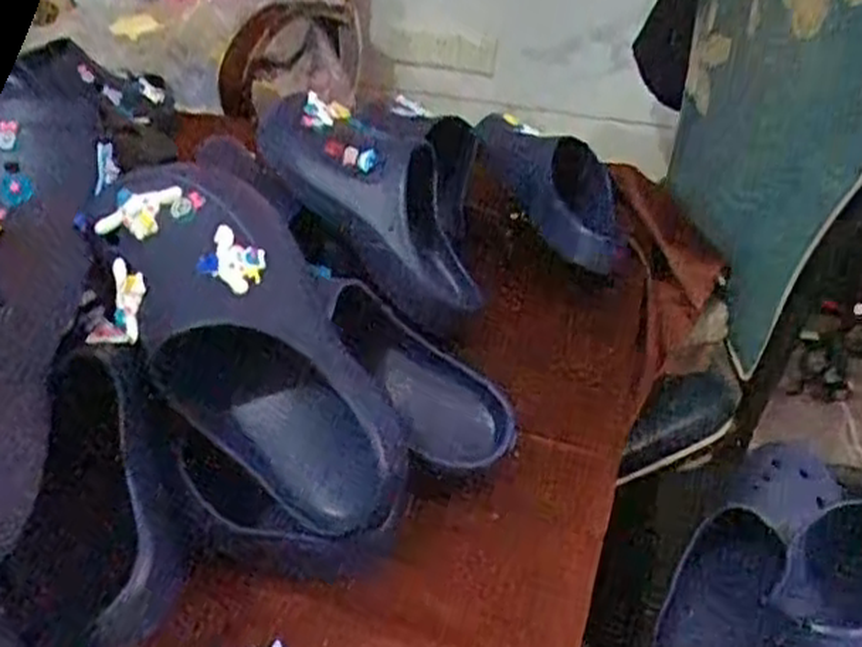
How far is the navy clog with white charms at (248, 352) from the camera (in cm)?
57.2
